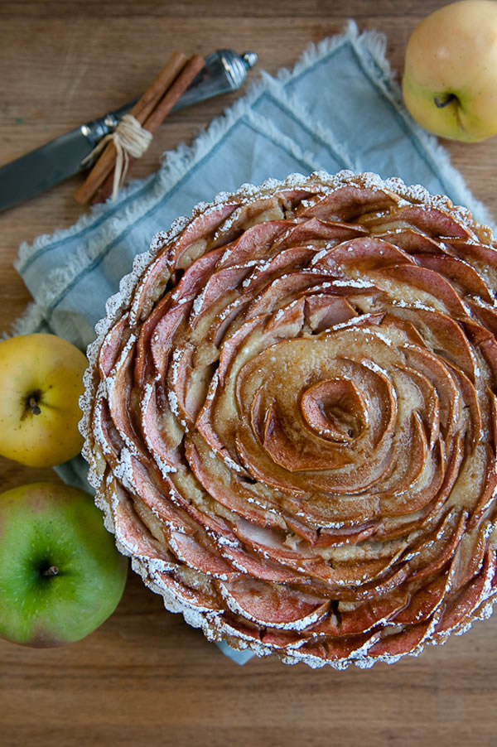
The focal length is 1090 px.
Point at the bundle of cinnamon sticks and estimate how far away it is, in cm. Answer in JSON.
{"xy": [146, 118], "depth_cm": 55.0}
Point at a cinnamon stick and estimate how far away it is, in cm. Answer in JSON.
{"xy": [141, 117], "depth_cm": 55.0}
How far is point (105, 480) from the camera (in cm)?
46.0
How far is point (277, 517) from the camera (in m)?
0.450
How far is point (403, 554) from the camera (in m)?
0.450
